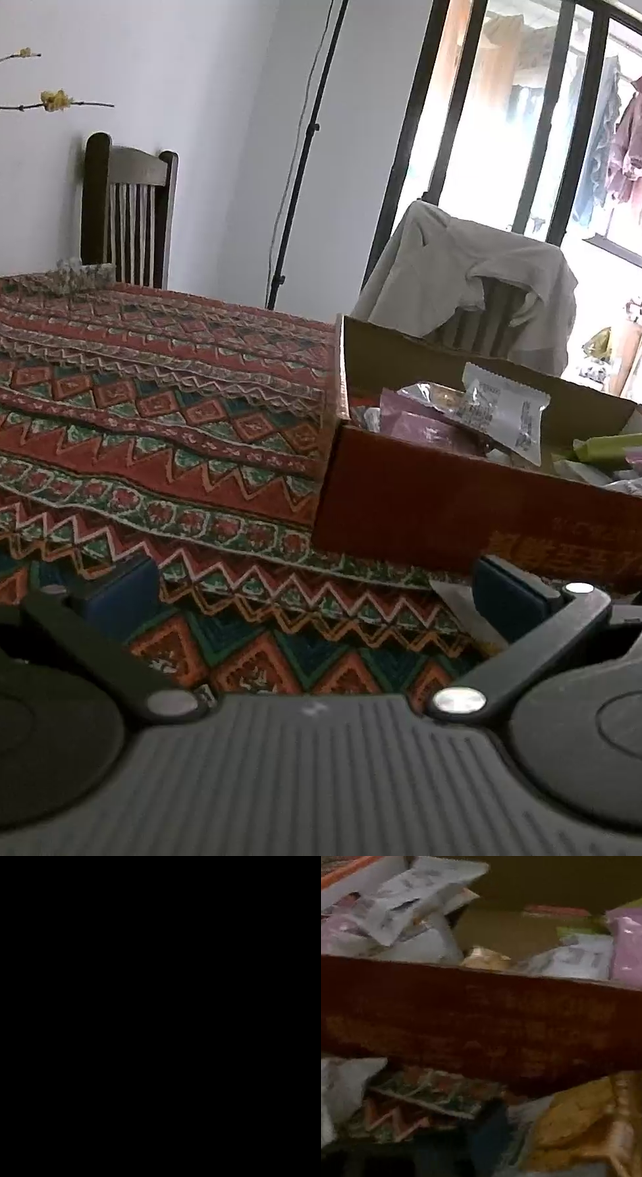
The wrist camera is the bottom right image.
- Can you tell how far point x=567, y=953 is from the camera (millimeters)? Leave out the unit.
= 187
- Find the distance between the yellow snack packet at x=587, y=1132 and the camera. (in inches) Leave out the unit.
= 4.5
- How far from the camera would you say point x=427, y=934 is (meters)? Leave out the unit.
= 0.228
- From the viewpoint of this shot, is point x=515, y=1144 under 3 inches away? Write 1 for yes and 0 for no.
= 0
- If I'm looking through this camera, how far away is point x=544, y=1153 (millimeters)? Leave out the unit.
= 115
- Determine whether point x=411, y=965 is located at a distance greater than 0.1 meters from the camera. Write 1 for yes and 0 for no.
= 1
